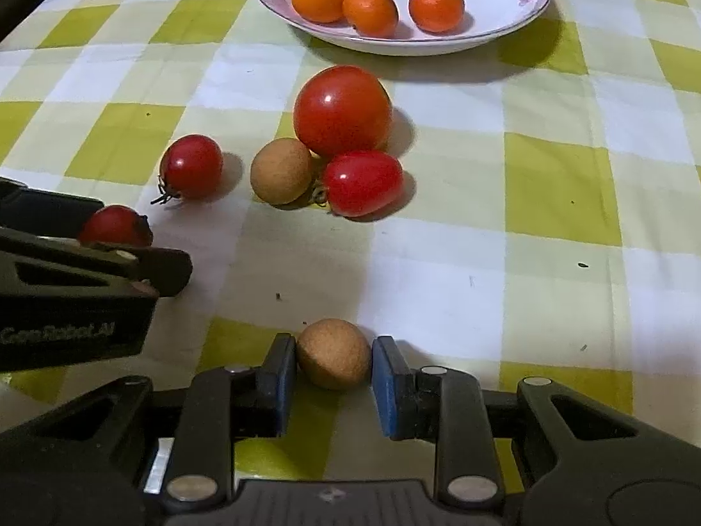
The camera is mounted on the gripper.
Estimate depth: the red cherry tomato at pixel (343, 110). 196 mm
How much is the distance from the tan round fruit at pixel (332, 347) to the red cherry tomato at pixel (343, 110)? 103 mm
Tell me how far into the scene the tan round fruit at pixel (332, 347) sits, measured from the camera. 140 mm
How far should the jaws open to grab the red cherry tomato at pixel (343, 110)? 43 mm
